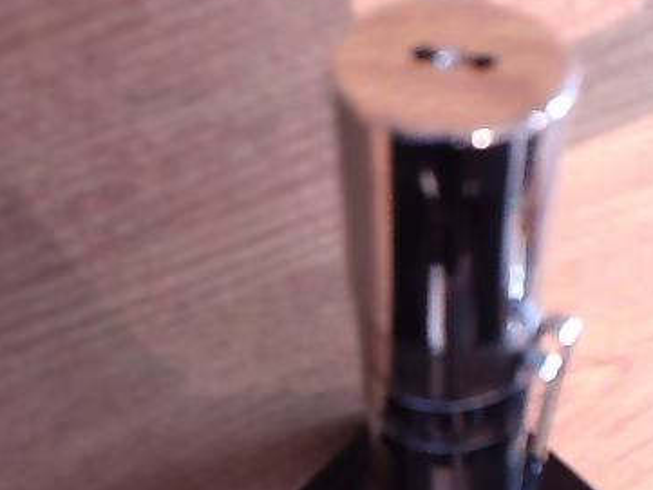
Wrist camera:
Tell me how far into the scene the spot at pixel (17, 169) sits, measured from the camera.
About 98 millimeters.

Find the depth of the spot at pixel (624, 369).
Roughly 157 millimeters from the viewpoint.

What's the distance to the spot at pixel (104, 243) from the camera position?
Looks like 106 millimeters.

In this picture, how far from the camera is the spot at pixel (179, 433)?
It's about 123 millimeters away.

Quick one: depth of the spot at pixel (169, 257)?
The spot at pixel (169, 257) sits about 110 millimeters away.

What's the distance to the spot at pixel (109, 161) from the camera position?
The spot at pixel (109, 161) sits about 102 millimeters away.

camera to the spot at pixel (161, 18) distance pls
Estimated at 96 millimeters.

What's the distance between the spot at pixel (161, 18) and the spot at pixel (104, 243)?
Looks like 29 millimeters.

